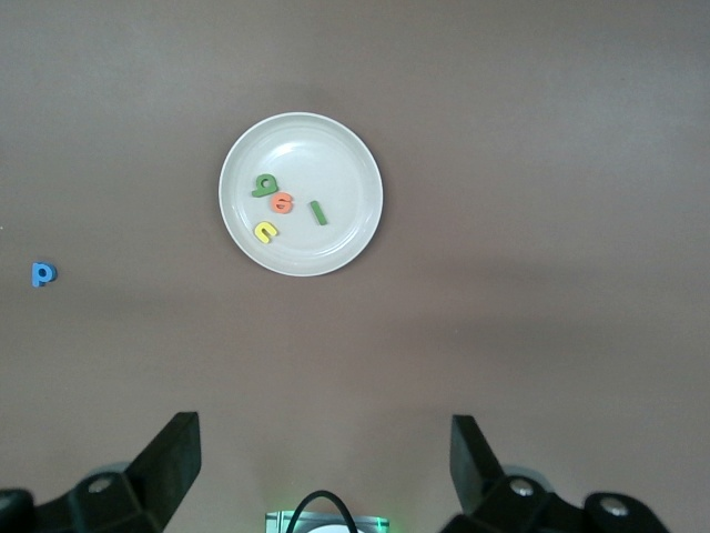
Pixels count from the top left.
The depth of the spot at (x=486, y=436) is 63.5 cm.
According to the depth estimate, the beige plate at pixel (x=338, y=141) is 52.0 cm from the camera.
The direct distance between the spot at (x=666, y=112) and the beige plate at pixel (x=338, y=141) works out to 40.6 cm.
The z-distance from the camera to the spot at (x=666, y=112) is 52.5 cm.
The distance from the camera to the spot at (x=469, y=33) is 49.9 cm.
